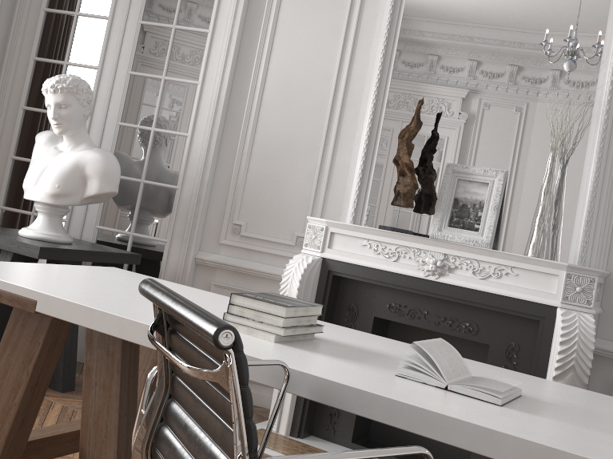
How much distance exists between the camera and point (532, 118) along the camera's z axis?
145 inches

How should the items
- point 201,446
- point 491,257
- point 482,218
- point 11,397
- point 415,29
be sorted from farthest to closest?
point 415,29 > point 482,218 > point 491,257 > point 11,397 > point 201,446

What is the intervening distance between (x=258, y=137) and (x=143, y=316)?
2423 mm

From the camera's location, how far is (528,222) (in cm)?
366

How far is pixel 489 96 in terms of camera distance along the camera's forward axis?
380 centimetres

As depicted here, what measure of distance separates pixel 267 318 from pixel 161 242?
2.45 metres

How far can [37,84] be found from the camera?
4575 millimetres

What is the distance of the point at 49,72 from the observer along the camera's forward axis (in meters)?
4.56

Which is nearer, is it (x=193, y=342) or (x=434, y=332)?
(x=193, y=342)

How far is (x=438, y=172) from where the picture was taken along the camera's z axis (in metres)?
3.90

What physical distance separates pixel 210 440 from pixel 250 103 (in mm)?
3266

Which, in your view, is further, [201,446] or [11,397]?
[11,397]

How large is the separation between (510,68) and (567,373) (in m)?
1.64

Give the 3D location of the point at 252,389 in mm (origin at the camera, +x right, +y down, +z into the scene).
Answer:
(-320, 941, 4237)

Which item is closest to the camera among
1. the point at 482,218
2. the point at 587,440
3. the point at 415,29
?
the point at 587,440

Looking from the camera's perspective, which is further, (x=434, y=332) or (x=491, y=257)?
(x=434, y=332)

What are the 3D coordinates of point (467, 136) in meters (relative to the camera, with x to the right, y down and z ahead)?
(0.88, -0.51, 3.83)

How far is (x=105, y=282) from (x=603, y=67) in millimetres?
2637

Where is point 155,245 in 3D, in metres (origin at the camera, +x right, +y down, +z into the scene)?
(-0.93, 0.10, 4.37)

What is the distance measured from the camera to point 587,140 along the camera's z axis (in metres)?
3.55

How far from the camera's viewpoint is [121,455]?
245cm

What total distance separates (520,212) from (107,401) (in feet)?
7.44

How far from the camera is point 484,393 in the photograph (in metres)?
1.76
